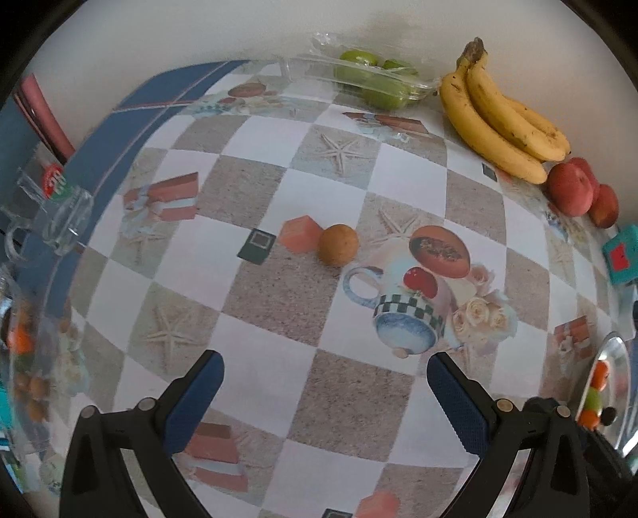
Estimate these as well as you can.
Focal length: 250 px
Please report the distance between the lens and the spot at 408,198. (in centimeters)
18 cm
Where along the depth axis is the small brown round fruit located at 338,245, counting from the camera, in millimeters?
146 mm
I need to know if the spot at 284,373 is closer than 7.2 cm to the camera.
no
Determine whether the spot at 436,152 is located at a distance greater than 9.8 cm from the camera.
yes
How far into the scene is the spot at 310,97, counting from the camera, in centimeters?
23 cm
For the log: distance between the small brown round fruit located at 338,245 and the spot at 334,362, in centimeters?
7 cm
